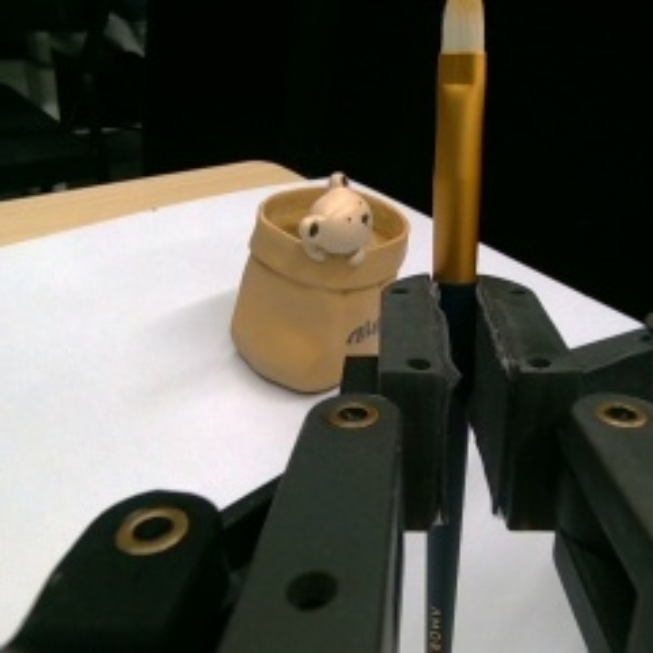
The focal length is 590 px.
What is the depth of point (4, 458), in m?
0.221
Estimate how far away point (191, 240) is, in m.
0.380
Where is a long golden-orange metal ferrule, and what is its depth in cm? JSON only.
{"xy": [458, 66], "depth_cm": 8.1}
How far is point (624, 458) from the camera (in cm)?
6.3
